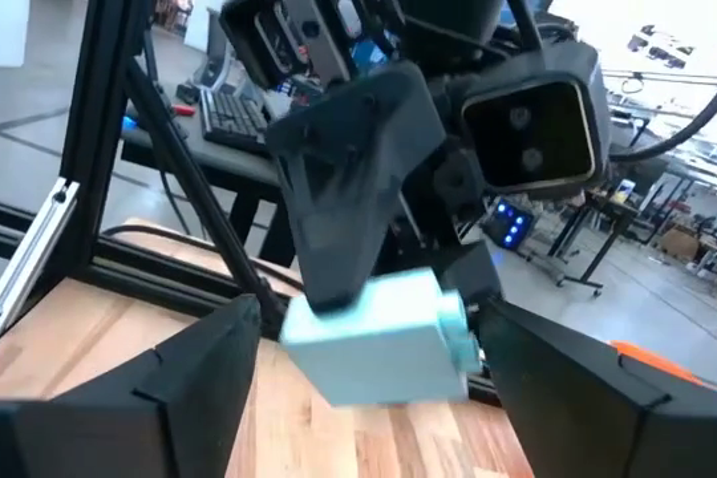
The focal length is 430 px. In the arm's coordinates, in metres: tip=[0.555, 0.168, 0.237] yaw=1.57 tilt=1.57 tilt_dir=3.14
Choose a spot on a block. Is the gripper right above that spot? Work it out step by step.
Block: at (379, 348)
Going straight down, the gripper lands at: (373, 314)
Offset right in the image ~ 0.001 m
Offset up in the image ~ -0.011 m
Image right, in the arm's axes = (cos(yaw), sin(yaw)) = (cos(1.57), sin(1.57)) = (0.001, 1.000)
Image up, in the arm's axes = (-sin(yaw), cos(yaw)) = (-1.000, 0.001)
Move = offset right * image right + offset up * image up = 0.001 * (0.001, 1.000) + (-0.011) * (-1.000, 0.001) = (0.011, 0.001) m
Target = tip + move = (0.555, 0.168) + (0.011, 0.001) = (0.566, 0.169) m
Distance to move = sqrt(0.011**2 + 0.001**2) = 0.011 m
Lined up (within 0.02 m)? 0.011 < 0.02, so yes
